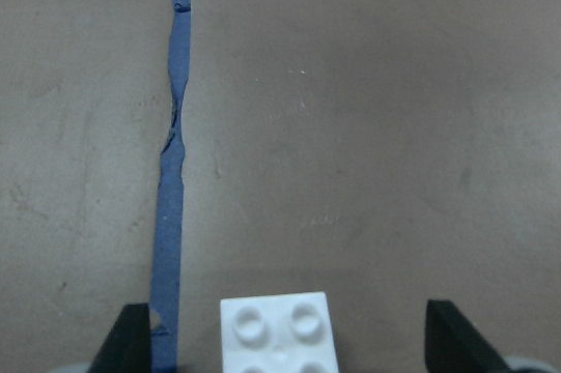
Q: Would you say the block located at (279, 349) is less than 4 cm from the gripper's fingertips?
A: yes
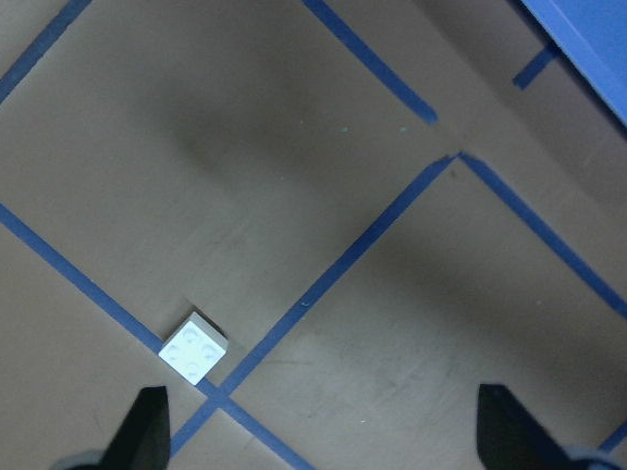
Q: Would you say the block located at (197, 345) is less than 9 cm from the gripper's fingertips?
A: no
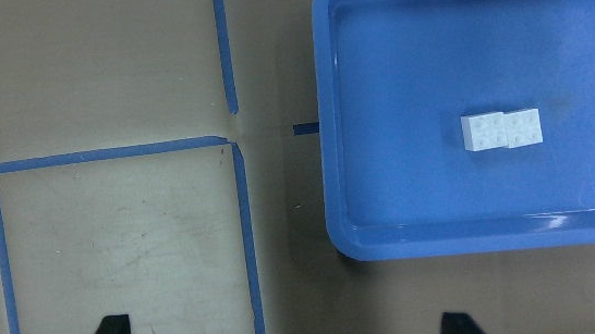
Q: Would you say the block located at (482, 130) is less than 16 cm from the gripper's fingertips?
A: no
